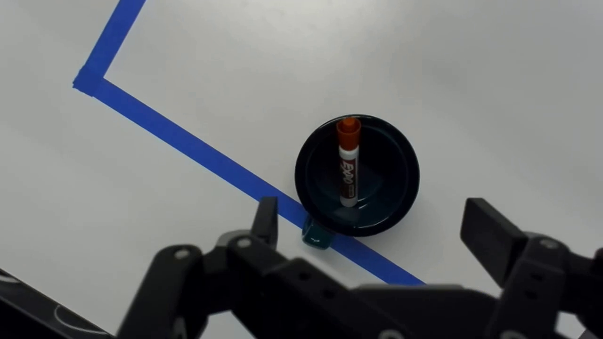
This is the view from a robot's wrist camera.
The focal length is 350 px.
**Question:** depth from camera for the white table @ <212, 84>
**Answer:** approximately 37.0 cm

**Question:** which is deeper the dark speckled teal mug @ <411, 184> or pixel <210, 229>
**Answer:** pixel <210, 229>

**Question:** distance the white table @ <212, 84> and the dark speckled teal mug @ <411, 184>
**Answer:** approximately 22.9 cm

**Question:** How far apart, point to point, are pixel <214, 26> and pixel <493, 167>?
**Answer:** approximately 33.0 cm

**Question:** How far back from the lens is pixel <214, 26>?
**Answer:** approximately 36.2 cm

**Question:** How far does the camera sit from pixel <514, 133>?
**Answer:** approximately 36.1 cm

**Question:** Tell me the distance from the viewpoint to pixel <493, 167>.
**Answer:** approximately 36.7 cm

**Question:** Estimate the distance from the camera to pixel <265, 252>.
**Answer:** approximately 11.0 cm

